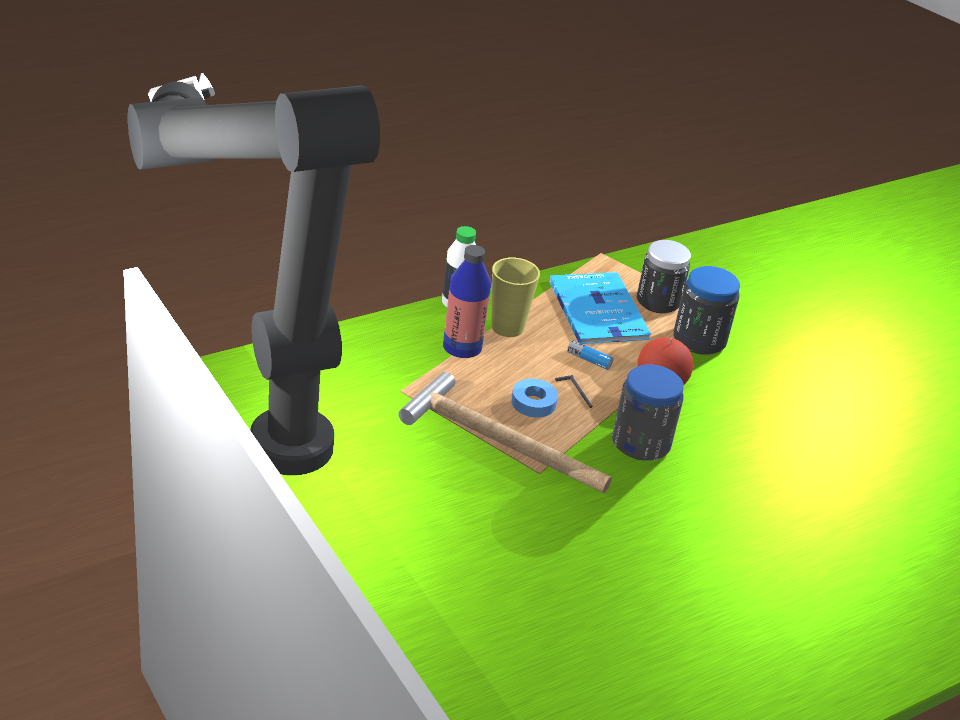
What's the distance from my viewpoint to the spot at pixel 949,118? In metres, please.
4.6 metres
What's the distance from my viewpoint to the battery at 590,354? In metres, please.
2.2 metres
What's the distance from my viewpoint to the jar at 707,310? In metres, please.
2.2 metres
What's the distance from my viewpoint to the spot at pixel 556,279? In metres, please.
2.4 metres
